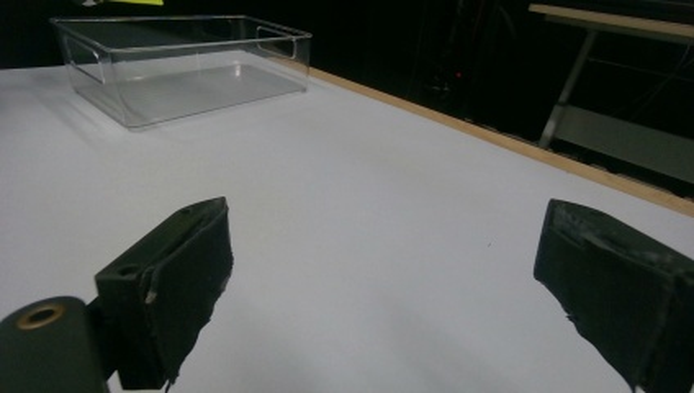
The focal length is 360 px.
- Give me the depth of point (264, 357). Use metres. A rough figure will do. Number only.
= 0.17
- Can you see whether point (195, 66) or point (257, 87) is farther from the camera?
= point (257, 87)
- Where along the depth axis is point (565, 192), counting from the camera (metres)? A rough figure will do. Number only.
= 0.34
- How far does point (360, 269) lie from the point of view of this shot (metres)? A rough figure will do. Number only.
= 0.23
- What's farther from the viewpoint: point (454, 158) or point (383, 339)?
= point (454, 158)
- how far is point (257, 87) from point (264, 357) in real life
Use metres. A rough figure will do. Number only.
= 0.37
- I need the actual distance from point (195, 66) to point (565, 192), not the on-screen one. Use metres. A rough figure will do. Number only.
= 0.40
